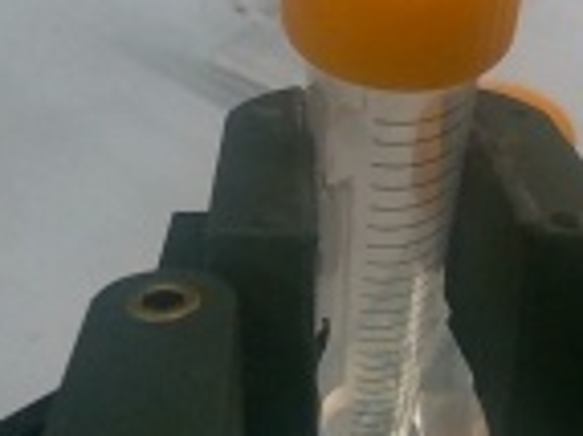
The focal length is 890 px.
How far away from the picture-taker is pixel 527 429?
0.276ft

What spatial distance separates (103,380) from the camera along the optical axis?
65 mm

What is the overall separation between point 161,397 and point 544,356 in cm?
3.6

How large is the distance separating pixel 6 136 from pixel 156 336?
276mm

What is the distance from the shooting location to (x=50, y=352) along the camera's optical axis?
25.6cm

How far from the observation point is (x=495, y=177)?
0.09 meters

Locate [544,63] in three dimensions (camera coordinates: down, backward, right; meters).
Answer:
(-0.062, -0.348, 0.101)

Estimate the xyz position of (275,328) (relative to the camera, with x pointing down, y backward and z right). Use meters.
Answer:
(0.010, -0.079, -0.001)

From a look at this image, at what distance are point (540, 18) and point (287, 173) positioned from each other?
1.041 ft

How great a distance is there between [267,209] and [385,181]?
0.044 ft

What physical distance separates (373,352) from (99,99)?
0.26 meters

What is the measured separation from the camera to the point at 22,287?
0.898 feet

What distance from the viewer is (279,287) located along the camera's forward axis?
0.08 meters

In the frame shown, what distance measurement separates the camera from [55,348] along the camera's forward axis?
25.7 centimetres

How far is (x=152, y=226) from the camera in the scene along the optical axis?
29.1 cm

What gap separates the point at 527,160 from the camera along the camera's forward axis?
87 millimetres

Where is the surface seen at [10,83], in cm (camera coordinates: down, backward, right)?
(-5.3, -34.9, -11.0)

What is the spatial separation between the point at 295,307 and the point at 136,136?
255 mm
